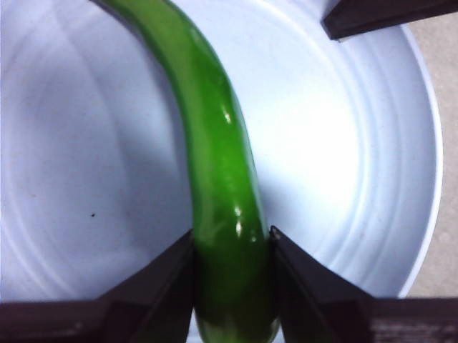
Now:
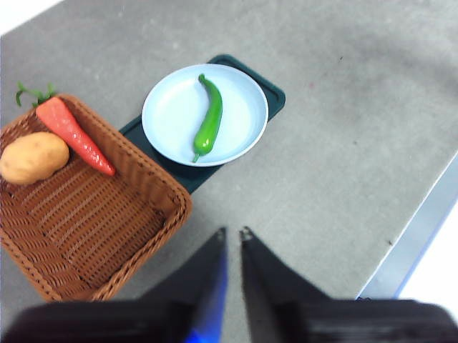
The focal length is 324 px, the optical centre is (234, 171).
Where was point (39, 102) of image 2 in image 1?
out of view
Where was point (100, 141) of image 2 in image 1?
out of view
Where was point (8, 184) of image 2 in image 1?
out of view
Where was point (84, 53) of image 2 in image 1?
out of view
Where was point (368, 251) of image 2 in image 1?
out of view
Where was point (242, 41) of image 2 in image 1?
out of view
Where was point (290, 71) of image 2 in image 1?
out of view
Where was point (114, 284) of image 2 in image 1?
out of view
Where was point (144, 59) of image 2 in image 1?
out of view
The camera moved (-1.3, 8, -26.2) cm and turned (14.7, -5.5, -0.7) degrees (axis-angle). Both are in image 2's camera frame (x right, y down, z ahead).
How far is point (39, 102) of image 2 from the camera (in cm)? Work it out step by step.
Match in image 1: out of view, so can't triangulate
Depth ≈ 47.1 cm
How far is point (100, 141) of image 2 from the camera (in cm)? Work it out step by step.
Match in image 1: out of view, so can't triangulate
Depth ≈ 47.6 cm
